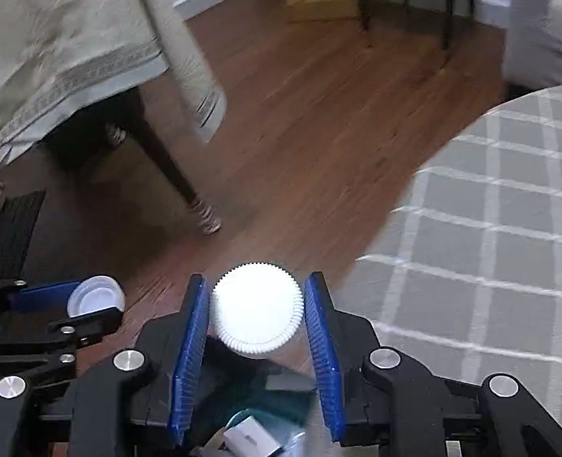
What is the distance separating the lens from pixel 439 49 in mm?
1256

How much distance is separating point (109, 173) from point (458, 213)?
1105 millimetres

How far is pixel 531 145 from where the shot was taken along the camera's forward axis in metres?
0.209

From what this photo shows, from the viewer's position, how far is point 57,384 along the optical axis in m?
0.153

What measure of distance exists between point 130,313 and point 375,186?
612 mm

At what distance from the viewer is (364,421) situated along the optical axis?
0.071 meters

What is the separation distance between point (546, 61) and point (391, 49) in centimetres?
62.7

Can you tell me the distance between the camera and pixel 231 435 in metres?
0.562

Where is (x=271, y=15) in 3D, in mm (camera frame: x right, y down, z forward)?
(-34, -982, 1668)

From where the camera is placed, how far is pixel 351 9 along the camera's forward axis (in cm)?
147.0

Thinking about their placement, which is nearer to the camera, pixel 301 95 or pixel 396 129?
pixel 396 129

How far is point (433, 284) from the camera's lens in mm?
169

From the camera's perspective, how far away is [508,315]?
0.152 meters

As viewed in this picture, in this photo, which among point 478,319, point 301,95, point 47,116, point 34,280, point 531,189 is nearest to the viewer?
point 478,319

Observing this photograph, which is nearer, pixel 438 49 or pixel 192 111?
pixel 192 111

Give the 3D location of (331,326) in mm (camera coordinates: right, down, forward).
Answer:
(13, 25, 99)

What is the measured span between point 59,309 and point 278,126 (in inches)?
37.07
